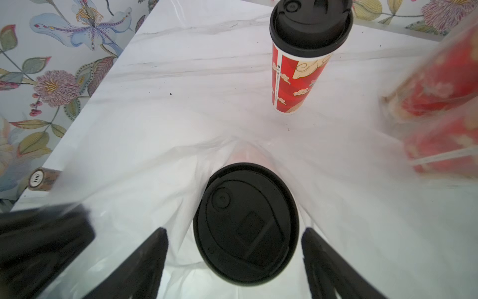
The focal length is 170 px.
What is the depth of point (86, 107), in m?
0.426
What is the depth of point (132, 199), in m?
0.336
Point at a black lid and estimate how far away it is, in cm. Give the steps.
Pixel: (311, 25)
Edges: (269, 28), (350, 28)
Size in the image = 350 − 269 = 81 px
True size ≈ 8.4 cm
Depth = focal length × true size ÷ size in the image = 170 × 8.4 ÷ 81 = 17.6 cm
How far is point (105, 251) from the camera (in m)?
0.315
